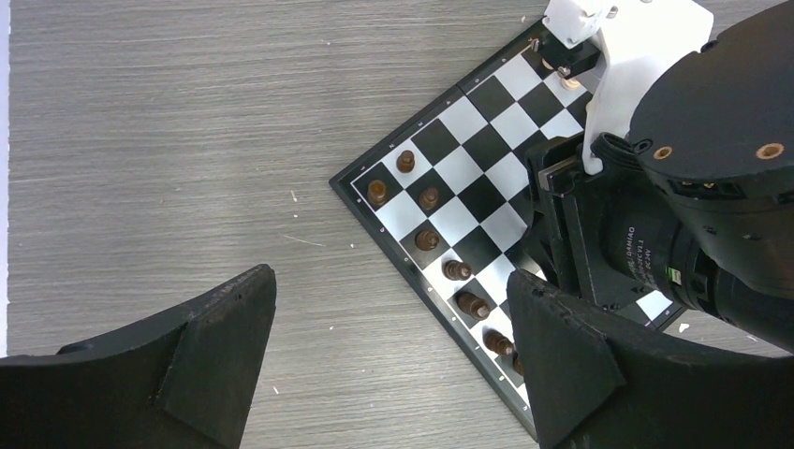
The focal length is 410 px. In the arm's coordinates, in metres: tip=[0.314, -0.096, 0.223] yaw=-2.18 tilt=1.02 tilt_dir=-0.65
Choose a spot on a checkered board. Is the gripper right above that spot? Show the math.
Checkered board: at (508, 108)
Where the gripper would land: (378, 280)
Offset right in the picture ≈ 0.113 m
Offset up in the picture ≈ 0.151 m
Picture right, in the arm's axes = (cos(yaw), sin(yaw)) = (cos(-2.18), sin(-2.18)) = (-0.572, -0.820)
Picture up, in the arm's axes = (-sin(yaw), cos(yaw)) = (0.820, -0.572)
Move = offset right × picture right + offset up × picture up = 0.113 × (-0.572, -0.820) + 0.151 × (0.820, -0.572) = (0.059, -0.179) m
Target = tip + move = (0.314, -0.096) + (0.059, -0.179) = (0.373, -0.275) m
Distance to move = √(0.059² + (-0.179)²) = 0.188 m
Lined up (within 0.02 m)? 0.188 ≥ 0.02, so no
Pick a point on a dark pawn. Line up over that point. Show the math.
Dark pawn: at (472, 304)
Where the gripper would land: (378, 280)
Offset right in the picture ≈ 0.073 m
Offset up in the picture ≈ -0.019 m
Picture right, in the arm's axes = (cos(yaw), sin(yaw)) = (cos(-2.18), sin(-2.18)) = (-0.572, -0.820)
Picture up, in the arm's axes = (-sin(yaw), cos(yaw)) = (0.820, -0.572)
Move = offset right × picture right + offset up × picture up = 0.073 × (-0.572, -0.820) + (-0.019) × (0.820, -0.572) = (-0.057, -0.049) m
Target = tip + move = (0.314, -0.096) + (-0.057, -0.049) = (0.257, -0.145) m
Distance to move = √((-0.057)² + (-0.049)²) = 0.075 m
Lined up before moving (within 0.02 m)? 0.075 ≥ 0.02, so no
